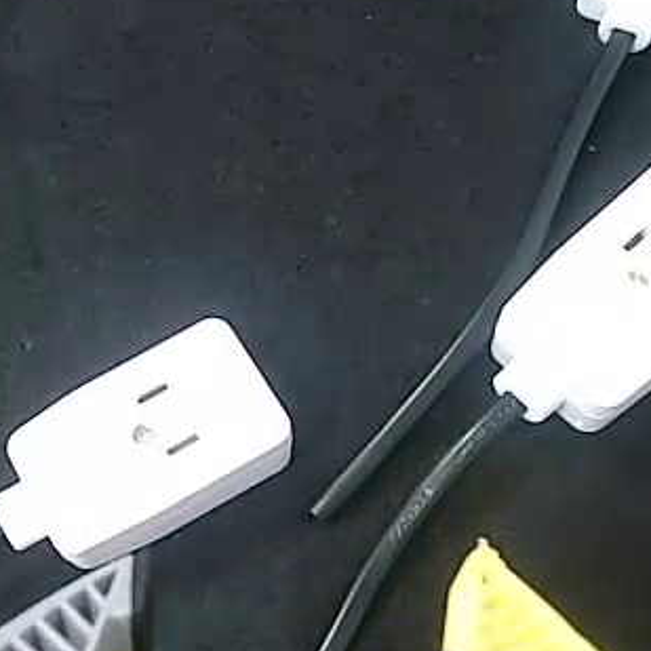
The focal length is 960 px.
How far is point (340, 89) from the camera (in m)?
0.22
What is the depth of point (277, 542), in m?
0.19
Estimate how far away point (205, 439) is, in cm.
17.7
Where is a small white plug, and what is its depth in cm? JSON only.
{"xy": [182, 428], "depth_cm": 17.8}
